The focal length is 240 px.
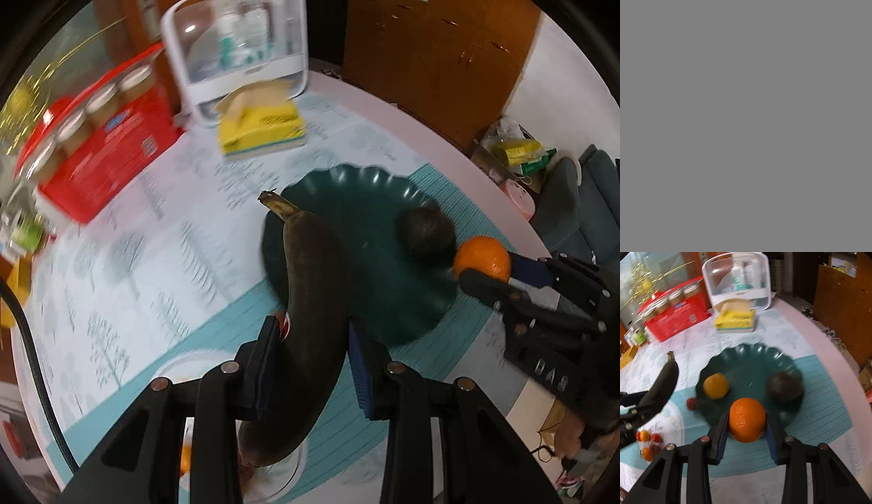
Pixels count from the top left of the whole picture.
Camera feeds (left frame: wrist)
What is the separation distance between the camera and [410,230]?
25.3 cm

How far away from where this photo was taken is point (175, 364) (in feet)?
0.751

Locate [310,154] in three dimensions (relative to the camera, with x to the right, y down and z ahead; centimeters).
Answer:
(0.4, -17.2, 35.3)

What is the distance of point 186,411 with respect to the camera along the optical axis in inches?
2.45

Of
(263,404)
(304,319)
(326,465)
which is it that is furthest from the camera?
(326,465)

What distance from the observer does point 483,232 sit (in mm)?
298

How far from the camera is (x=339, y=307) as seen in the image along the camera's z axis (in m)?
0.112

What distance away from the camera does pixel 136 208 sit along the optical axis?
1.053ft

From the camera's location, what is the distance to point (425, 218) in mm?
246

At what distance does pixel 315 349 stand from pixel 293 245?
53 millimetres

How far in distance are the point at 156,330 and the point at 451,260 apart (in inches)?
14.69

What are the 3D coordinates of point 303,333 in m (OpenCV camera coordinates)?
(-0.002, 0.031, 0.102)

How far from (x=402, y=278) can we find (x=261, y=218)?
0.192 m

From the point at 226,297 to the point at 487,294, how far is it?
0.826 ft

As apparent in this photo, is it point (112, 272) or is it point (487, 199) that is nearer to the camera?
point (112, 272)

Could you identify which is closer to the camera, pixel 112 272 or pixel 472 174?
pixel 112 272

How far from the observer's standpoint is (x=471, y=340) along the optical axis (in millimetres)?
235
